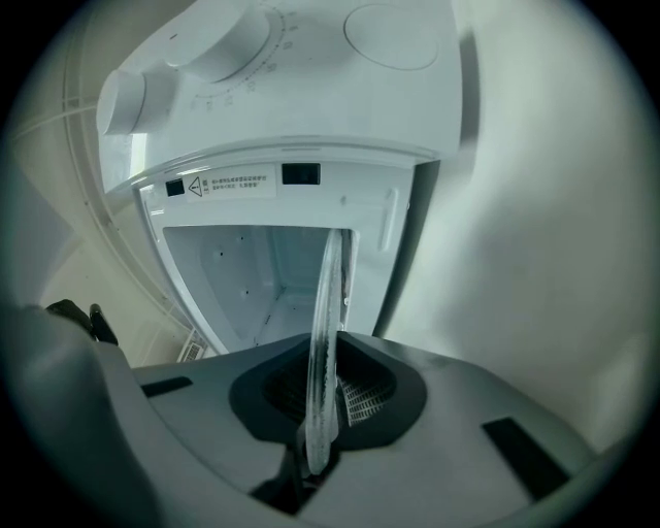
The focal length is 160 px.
checking depth order, point (192, 245) or the plate at (325, 330) nearer the camera?
A. the plate at (325, 330)
B. point (192, 245)
=> A
Please compute the straight-line distance between the plate at (325, 330) and point (192, 245).
A. 11 centimetres
B. 17 centimetres
=> B
What's the z-distance of point (377, 246) from the camera?
A. 19 centimetres
B. 10 centimetres
C. 6 centimetres
=> B
What is the direct line distance between point (432, 294) and point (327, 165)?
A. 5 centimetres
B. 11 centimetres
=> B
closest to cam between point (438, 221) and point (466, 274)?
A. point (438, 221)
B. point (466, 274)
=> B
What's the range from the camera to point (244, 348)?
A. 14 centimetres
B. 25 centimetres
=> B
I want to know how far point (327, 165) is from the camera.
A. 12 centimetres
B. 8 centimetres
C. 19 centimetres
=> B
Guess how far point (432, 294) is from the lens.
A. 10 centimetres
B. 4 centimetres
=> A
